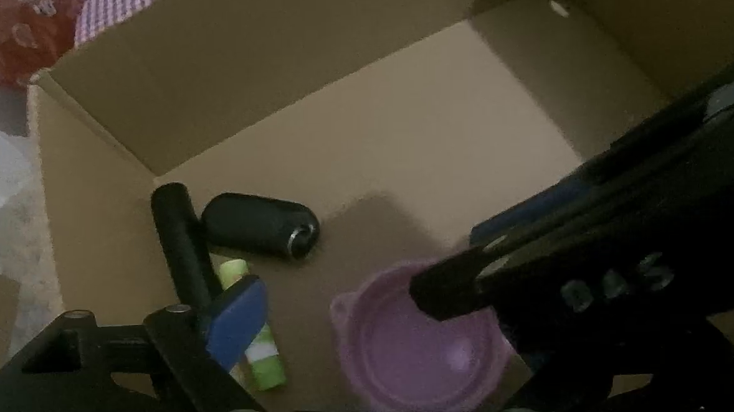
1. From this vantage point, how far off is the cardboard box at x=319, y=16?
22.4 cm
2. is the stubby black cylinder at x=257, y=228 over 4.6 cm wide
no
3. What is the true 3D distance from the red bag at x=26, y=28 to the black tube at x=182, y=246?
74.1 cm
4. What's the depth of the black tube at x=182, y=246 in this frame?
21.5 cm
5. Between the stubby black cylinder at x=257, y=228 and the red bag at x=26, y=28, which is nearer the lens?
the stubby black cylinder
